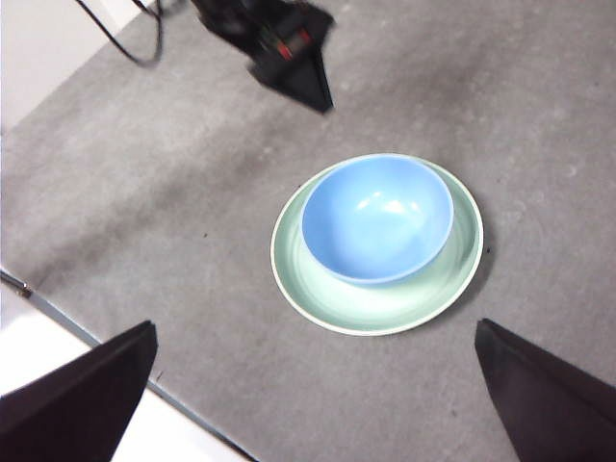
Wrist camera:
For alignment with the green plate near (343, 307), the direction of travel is right.
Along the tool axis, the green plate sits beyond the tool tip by 0.24 meters.
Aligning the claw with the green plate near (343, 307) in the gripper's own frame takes 0.02 meters to the right and 0.14 meters down.
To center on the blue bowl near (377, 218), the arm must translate right.
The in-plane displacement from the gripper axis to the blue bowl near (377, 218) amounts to 0.06 meters to the right and 0.08 meters down.
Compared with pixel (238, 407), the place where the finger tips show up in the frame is higher.
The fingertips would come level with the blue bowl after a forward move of 0.31 meters.
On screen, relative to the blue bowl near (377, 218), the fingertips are lower.
